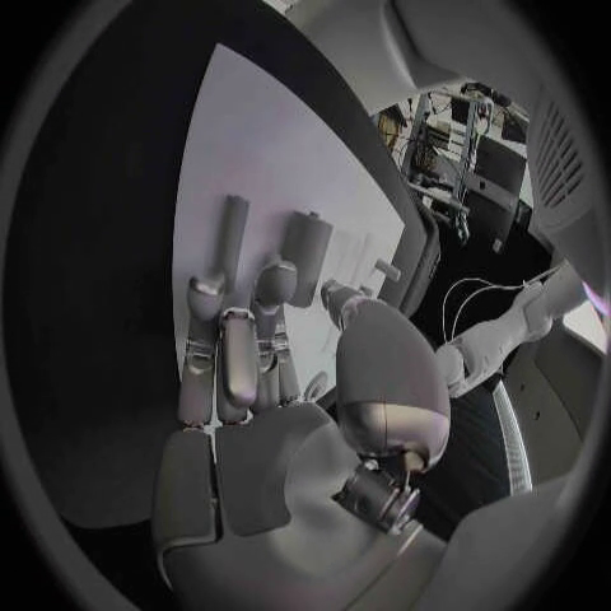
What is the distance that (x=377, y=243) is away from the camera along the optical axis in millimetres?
251

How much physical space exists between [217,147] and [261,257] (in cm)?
7.3

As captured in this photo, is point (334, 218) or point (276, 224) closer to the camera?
point (276, 224)

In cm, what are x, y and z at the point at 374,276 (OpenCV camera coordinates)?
(13.7, -4.1, 29.8)

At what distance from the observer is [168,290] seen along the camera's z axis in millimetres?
95

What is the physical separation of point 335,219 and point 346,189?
29mm

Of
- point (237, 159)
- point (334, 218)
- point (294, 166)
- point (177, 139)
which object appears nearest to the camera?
point (177, 139)

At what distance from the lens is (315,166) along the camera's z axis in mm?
125

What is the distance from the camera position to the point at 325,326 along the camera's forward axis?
0.827 feet

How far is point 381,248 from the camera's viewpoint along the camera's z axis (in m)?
0.269

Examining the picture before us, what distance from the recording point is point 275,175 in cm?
10.9

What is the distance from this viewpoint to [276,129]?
0.304 feet

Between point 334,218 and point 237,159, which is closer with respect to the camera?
point 237,159

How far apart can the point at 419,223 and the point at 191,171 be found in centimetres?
52.8

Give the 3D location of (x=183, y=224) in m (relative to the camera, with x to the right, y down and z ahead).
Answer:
(-0.070, -0.038, 0.084)

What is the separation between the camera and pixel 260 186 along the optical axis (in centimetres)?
10.6

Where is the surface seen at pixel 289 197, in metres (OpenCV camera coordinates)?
(-0.009, -0.067, 0.124)

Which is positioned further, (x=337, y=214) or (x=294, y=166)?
(x=337, y=214)

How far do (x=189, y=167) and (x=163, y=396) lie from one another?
153 mm

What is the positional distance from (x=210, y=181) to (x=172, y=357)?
10.9cm

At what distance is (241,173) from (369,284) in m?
0.258

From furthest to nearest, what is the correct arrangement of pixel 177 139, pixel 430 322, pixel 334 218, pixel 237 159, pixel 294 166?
pixel 430 322
pixel 334 218
pixel 294 166
pixel 237 159
pixel 177 139

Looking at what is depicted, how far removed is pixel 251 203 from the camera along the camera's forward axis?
0.107 m
